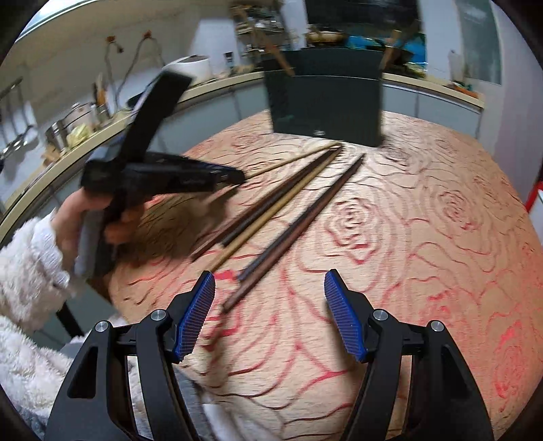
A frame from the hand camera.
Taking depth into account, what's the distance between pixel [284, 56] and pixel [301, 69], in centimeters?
4.5 cm
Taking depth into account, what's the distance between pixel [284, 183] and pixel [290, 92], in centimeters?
19.6 cm
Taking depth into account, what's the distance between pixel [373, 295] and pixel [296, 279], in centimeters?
5.9 cm
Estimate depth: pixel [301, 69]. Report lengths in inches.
11.9 in
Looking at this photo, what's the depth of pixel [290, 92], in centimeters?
31.2 cm
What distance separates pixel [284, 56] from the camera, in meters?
0.272 m
